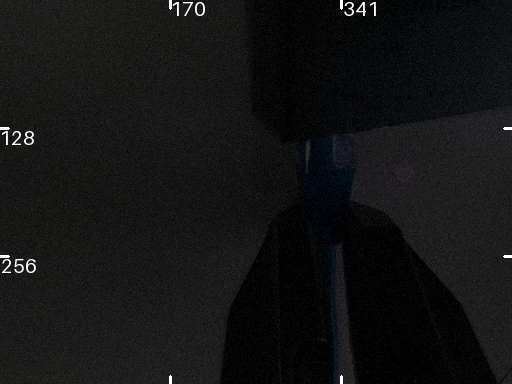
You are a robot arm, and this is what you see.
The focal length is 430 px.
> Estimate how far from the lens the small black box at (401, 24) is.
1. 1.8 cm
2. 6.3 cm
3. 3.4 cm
2. 6.3 cm
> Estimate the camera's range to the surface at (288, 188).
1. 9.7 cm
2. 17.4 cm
1. 9.7 cm
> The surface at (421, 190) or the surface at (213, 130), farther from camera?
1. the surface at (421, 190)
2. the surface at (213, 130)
1. the surface at (421, 190)
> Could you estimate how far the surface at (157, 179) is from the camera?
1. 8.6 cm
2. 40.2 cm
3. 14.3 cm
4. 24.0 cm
1. 8.6 cm
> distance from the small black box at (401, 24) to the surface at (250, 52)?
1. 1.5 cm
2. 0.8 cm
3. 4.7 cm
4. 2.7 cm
4. 2.7 cm
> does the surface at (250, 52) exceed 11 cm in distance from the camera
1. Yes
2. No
2. No
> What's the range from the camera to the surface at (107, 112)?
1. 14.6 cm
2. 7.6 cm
2. 7.6 cm
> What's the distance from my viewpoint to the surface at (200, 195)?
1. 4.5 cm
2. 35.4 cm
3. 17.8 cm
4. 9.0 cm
4. 9.0 cm
